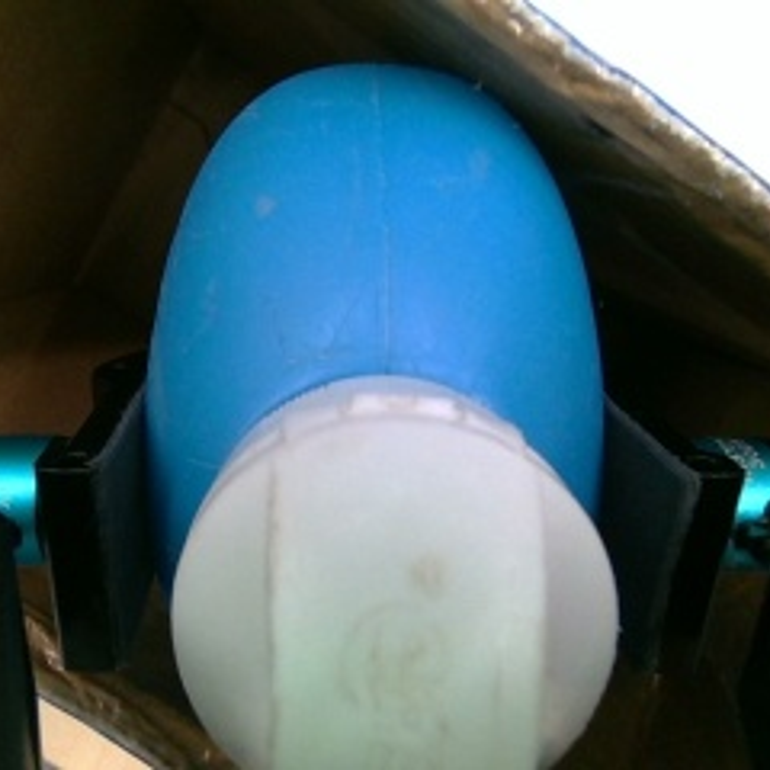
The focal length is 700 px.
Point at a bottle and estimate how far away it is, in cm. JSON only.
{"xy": [373, 393], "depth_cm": 6.3}
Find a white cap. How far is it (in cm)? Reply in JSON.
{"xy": [396, 591], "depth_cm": 5.5}
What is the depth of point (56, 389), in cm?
17.6
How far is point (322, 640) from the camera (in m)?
0.055
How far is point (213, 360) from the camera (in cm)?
7.8
